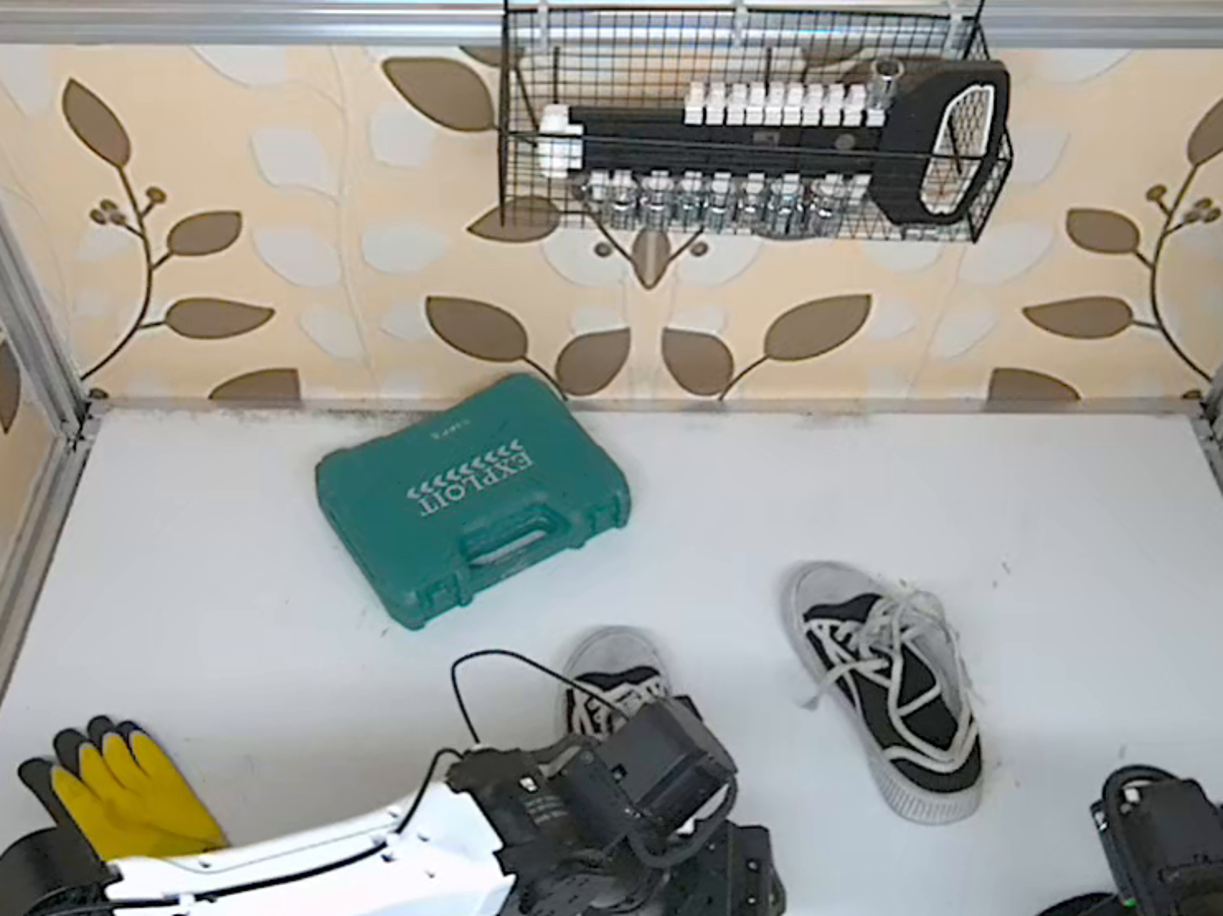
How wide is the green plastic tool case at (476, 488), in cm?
24.8
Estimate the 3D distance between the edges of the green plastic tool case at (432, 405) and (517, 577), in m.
0.189
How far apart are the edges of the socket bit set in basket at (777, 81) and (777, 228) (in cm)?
10.7
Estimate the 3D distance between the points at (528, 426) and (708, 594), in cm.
23.6
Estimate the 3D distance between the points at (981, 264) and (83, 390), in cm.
90.5
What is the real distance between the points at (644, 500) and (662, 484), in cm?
2.9
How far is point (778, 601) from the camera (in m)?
1.074
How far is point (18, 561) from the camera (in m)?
1.175
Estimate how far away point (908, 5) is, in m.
0.928
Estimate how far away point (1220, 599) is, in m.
1.094
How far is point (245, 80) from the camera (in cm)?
99.1
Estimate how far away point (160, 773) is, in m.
0.966
